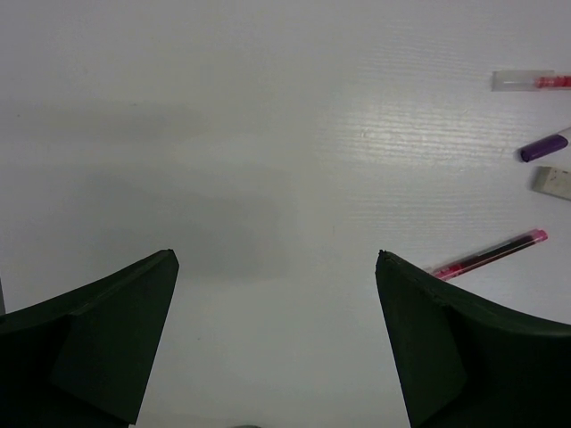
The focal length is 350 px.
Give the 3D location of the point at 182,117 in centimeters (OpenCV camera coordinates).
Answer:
(-8.4, -7.7, 27.4)

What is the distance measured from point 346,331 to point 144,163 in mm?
225

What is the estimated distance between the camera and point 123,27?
261 millimetres

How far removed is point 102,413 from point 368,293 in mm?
246

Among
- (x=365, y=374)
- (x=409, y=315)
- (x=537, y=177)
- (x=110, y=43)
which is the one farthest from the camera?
(x=365, y=374)

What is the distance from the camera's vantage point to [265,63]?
26.7 centimetres

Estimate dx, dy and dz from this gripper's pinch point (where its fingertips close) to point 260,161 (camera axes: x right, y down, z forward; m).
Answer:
(-0.016, -0.061, 0.133)

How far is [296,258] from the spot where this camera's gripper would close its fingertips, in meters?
0.151

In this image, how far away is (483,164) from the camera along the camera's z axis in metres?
0.283

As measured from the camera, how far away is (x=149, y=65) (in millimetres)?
266

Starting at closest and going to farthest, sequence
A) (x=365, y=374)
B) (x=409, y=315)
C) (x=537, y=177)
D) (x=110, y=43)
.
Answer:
(x=409, y=315) < (x=110, y=43) < (x=537, y=177) < (x=365, y=374)

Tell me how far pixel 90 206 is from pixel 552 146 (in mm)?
377

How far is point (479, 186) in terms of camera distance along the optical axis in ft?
0.942

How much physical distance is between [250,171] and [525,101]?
0.225m

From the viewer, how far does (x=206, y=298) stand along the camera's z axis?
306 mm

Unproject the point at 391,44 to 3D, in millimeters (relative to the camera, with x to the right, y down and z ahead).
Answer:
(78, -130, 264)

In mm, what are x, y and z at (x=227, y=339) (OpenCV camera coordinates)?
(-56, 113, 314)

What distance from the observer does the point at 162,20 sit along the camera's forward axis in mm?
260

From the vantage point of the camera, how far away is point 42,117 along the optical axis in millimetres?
274

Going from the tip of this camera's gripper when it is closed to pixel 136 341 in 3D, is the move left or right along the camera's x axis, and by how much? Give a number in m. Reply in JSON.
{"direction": "left", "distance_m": 0.042}

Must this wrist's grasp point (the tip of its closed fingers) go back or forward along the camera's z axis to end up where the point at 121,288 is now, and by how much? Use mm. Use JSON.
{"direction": "back", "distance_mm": 47}

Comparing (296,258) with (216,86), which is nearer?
(216,86)

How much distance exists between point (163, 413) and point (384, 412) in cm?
21.0

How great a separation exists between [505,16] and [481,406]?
295mm

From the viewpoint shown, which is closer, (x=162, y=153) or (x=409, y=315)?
(x=409, y=315)

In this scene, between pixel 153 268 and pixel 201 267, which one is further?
pixel 201 267

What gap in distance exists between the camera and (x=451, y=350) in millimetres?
81
